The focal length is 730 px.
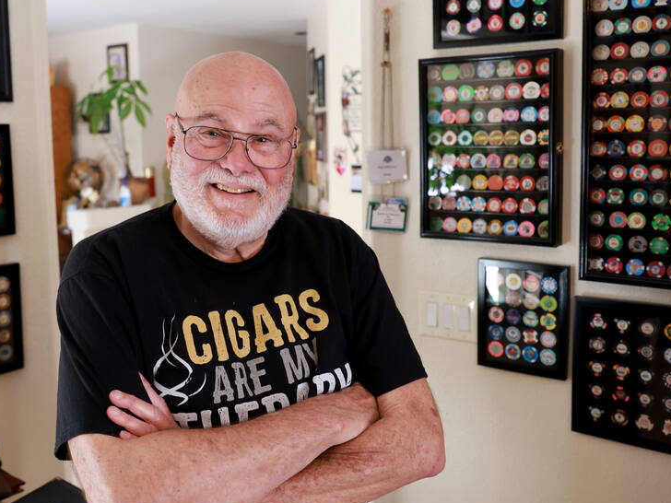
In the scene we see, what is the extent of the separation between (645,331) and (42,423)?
1.83 metres

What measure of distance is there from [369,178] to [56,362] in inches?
46.4

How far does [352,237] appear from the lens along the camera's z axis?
4.63ft

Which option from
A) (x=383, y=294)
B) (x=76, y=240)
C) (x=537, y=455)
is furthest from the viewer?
(x=76, y=240)

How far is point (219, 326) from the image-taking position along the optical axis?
1213mm

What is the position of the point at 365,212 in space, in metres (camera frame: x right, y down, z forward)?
(0.09, -0.12, 2.21)

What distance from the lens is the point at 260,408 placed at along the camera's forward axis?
1222 mm

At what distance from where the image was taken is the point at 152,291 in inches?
47.3

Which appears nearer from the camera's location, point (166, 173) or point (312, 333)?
point (312, 333)

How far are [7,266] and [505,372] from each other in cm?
150

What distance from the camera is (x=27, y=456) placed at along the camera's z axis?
233cm

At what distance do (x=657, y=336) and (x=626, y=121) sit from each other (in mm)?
521

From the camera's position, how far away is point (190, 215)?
4.15ft

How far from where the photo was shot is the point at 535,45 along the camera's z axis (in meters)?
1.84

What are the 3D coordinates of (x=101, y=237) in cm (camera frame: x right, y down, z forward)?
(-39, -2, 122)

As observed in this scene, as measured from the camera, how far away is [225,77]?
124cm

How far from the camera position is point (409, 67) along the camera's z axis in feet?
6.74

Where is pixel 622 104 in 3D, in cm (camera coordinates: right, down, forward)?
(68, -35, 172)

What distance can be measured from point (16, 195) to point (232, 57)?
1.25 meters

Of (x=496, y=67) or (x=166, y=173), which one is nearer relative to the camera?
(x=496, y=67)

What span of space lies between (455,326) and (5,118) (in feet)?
4.81

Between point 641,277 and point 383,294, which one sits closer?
point 383,294

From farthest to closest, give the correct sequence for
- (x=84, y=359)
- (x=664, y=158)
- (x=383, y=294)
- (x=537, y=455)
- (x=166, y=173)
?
(x=166, y=173)
(x=537, y=455)
(x=664, y=158)
(x=383, y=294)
(x=84, y=359)
